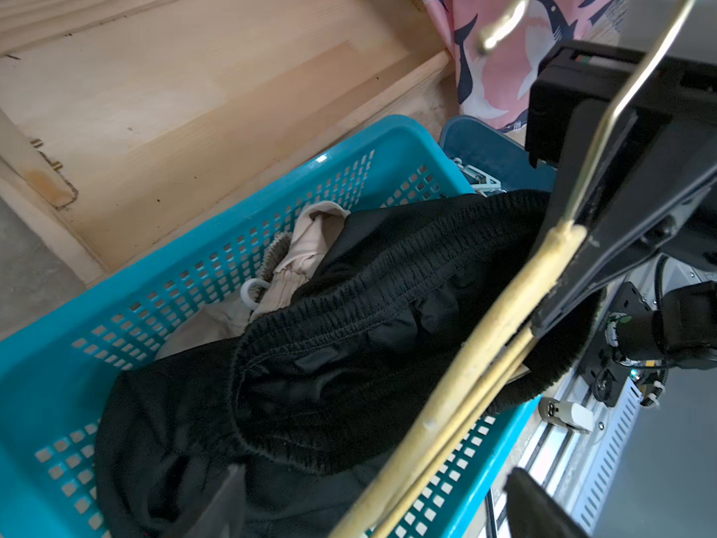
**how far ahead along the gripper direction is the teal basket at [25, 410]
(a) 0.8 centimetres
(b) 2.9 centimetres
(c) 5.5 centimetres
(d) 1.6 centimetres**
c

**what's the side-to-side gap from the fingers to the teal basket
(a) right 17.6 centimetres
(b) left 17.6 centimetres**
b

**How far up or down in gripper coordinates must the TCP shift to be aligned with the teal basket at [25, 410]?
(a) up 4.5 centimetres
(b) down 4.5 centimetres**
b

